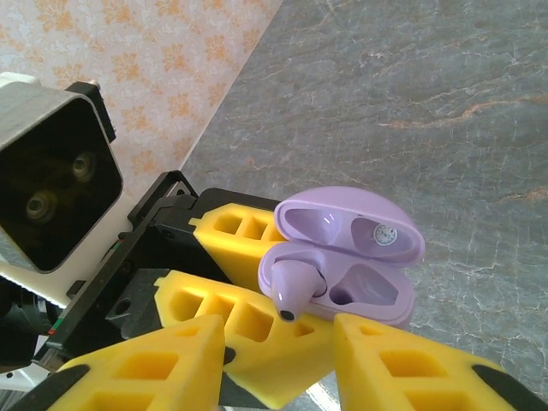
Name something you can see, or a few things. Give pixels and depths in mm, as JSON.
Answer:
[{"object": "lilac case", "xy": [390, 300], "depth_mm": 99}]

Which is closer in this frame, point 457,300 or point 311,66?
point 457,300

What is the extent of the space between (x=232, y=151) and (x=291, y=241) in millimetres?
487

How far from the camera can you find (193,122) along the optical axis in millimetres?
735

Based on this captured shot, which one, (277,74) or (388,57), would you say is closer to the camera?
(388,57)

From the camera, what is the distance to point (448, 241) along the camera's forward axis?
32.3cm

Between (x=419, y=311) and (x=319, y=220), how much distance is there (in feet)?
0.845

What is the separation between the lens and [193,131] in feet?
2.443

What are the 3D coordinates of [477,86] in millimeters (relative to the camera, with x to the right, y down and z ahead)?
(219, -128, 363)

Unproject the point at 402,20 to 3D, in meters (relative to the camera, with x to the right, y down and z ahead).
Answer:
(0.175, -0.253, 0.462)

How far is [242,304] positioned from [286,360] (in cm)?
2.1

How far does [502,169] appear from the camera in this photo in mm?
318

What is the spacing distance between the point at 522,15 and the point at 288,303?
1.453 ft

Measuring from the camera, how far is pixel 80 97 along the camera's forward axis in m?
0.094

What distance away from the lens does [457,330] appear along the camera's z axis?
0.959 feet

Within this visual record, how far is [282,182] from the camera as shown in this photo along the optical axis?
0.484 m

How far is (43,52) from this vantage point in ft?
1.744

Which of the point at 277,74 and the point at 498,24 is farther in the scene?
the point at 277,74
